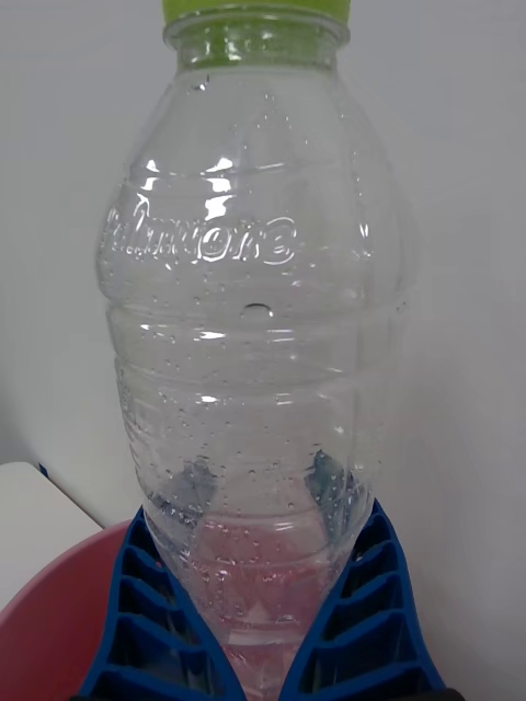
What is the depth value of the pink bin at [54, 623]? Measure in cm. roughly 22.8 centimetres
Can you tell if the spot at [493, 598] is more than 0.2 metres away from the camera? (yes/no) yes
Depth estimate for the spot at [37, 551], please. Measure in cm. roughly 51.3 centimetres
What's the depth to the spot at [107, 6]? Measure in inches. roughly 11.7 inches
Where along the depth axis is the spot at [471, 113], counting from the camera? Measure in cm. roughly 21.2 centimetres
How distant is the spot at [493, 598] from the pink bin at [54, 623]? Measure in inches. roughly 11.6 inches
